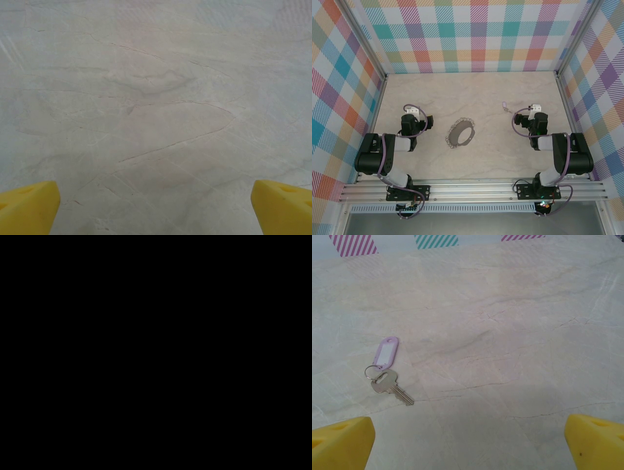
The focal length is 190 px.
Q: Sighting down the gripper, is the keys near (390, 384) within 2 inches of that line?
A: No
Q: Sighting down the gripper, is the lilac tag near (386, 352) within 2 inches of that line?
A: No
Q: the depth at the keys near (390, 384) (inches)? Tell me briefly.
A: 7.4 inches from the camera.
Q: What forward advance puts the fingertips level with the lilac tag near (386, 352) (inches)? Tell me briefly.
A: Looks like 5.0 inches.
